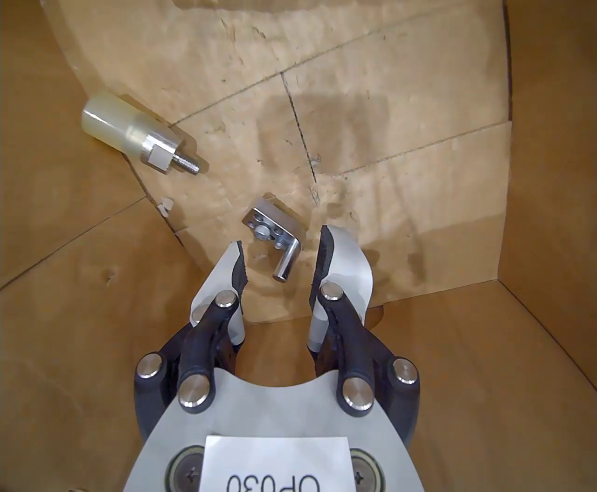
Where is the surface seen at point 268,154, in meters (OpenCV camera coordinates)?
(-0.009, -0.053, 0.133)

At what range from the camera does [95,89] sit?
123 millimetres

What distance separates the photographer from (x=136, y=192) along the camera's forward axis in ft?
0.49

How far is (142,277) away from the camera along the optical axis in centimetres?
14.0

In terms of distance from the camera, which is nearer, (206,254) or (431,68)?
(431,68)

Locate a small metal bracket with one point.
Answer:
[268,227]

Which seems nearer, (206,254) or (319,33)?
(319,33)

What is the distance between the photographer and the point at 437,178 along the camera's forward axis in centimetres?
12.8

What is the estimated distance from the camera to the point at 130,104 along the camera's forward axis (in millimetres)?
125

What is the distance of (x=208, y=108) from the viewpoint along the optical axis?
123 millimetres

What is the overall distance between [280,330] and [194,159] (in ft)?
0.48

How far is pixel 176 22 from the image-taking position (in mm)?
103

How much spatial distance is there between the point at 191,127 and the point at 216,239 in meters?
0.07

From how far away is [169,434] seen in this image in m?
0.05

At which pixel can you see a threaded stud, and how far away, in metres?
(135, 135), 0.120 metres

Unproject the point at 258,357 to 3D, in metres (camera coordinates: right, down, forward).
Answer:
(-0.020, 0.087, 0.175)

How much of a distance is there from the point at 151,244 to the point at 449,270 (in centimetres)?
20.9

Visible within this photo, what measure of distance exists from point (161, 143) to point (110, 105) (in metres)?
0.03

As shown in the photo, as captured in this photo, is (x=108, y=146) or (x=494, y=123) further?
(x=108, y=146)
